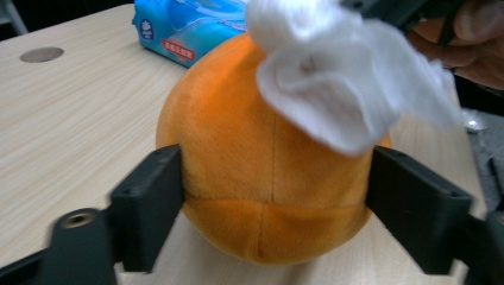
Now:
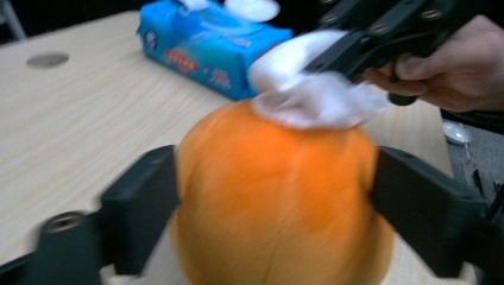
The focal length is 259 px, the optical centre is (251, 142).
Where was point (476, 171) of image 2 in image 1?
[490, 160]
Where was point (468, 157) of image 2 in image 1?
[482, 145]
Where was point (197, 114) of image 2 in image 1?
hidden
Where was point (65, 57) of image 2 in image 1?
[60, 51]
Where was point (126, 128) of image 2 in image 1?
[121, 122]
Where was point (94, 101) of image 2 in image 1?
[88, 95]
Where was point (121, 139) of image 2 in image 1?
[116, 133]
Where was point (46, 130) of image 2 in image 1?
[38, 125]
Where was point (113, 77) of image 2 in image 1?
[109, 70]
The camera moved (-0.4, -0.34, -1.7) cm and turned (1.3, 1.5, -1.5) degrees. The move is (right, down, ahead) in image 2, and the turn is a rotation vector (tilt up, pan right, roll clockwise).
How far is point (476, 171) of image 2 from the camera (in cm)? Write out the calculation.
Match in image 1: (490, 160)
Lens distortion: small
With the camera's turn undone = (490, 160) rotated by (-1.3, -1.5, 1.5) degrees = (478, 171)
Parallax in x = 478 - 476 = 2 px, too small to triangulate
Depth ≈ 123.8 cm
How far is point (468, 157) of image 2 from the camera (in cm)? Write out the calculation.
Match in image 1: (482, 145)
Lens distortion: small
With the camera's turn undone = (482, 145) rotated by (-1.3, -1.5, 1.5) degrees = (470, 157)
Parallax in x = 470 - 468 = 2 px, too small to triangulate
Depth ≈ 131.9 cm
